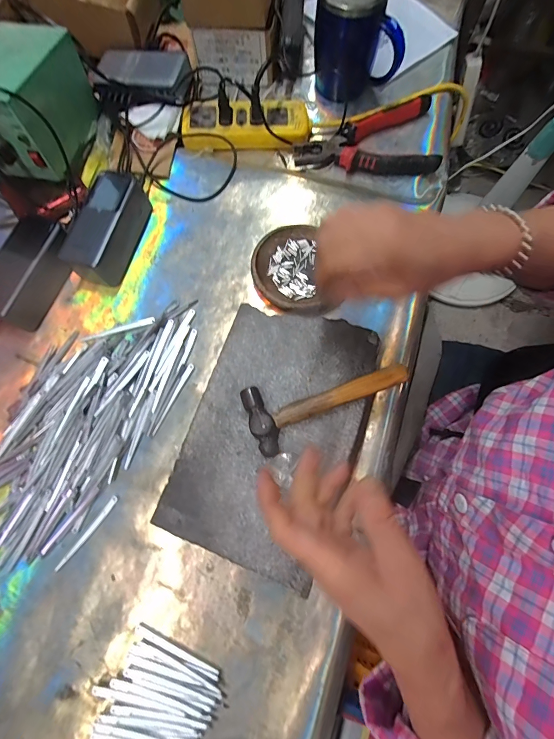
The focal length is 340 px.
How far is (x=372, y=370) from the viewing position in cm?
33.7

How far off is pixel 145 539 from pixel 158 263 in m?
0.32

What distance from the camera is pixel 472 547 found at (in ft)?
0.83

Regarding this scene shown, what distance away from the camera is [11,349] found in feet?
1.35

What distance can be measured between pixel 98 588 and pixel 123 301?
1.045 feet

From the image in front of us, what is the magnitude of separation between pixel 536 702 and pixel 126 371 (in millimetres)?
413

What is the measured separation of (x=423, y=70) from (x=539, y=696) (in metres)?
0.71

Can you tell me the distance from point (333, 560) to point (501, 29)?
5.115 feet

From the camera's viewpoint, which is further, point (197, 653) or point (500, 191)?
point (500, 191)

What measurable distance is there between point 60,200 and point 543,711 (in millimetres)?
639

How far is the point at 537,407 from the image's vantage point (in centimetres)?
24.4

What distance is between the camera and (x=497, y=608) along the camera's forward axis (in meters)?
0.22

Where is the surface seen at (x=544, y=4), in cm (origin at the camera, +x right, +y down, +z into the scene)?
(76.1, -103.8, 95.9)

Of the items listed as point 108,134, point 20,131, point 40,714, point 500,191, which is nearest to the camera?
point 40,714

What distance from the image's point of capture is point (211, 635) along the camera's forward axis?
33.2cm

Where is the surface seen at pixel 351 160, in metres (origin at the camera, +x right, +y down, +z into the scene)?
(0.103, -0.287, 0.465)

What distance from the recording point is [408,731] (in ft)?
0.77

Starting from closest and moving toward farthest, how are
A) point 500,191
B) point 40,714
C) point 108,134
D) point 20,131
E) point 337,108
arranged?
point 40,714 < point 20,131 < point 108,134 < point 337,108 < point 500,191

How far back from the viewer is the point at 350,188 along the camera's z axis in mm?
460

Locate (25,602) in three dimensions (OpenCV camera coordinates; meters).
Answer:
(-0.255, 0.235, 0.341)

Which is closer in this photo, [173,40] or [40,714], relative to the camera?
[40,714]

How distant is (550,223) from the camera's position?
11.04 inches

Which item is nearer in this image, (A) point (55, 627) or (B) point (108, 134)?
(A) point (55, 627)
